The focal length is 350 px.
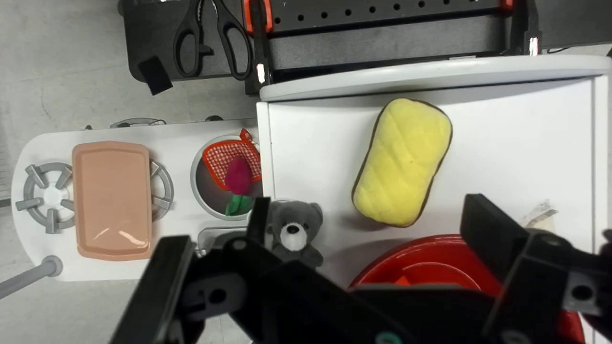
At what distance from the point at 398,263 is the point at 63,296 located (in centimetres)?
130.4

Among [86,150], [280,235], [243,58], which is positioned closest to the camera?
[280,235]

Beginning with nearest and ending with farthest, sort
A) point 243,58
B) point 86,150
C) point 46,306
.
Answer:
point 243,58 < point 86,150 < point 46,306

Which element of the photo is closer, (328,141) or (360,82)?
(360,82)

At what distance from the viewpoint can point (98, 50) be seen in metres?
1.077

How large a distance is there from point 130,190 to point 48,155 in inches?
7.23

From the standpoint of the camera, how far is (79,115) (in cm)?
110.5

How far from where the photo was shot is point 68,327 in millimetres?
1174

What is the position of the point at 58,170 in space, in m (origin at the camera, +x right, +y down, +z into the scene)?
(-0.468, -0.002, 0.666)

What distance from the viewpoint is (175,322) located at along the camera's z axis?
8.6 cm

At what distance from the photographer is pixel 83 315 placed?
1167 millimetres

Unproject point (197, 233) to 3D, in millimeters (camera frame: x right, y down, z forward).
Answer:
(-209, 120, 679)

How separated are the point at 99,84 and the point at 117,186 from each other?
608 mm

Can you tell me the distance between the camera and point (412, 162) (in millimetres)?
221

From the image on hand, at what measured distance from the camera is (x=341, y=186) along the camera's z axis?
276mm

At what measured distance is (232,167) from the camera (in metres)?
0.671

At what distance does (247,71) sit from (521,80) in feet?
0.863

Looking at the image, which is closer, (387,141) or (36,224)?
(387,141)

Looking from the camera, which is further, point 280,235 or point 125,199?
point 125,199

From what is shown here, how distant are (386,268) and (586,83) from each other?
0.199 metres

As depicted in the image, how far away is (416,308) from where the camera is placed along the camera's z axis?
9.0cm

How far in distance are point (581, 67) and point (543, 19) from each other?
0.189 metres

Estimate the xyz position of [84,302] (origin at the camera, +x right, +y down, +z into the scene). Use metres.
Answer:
(-0.731, 0.433, 1.163)
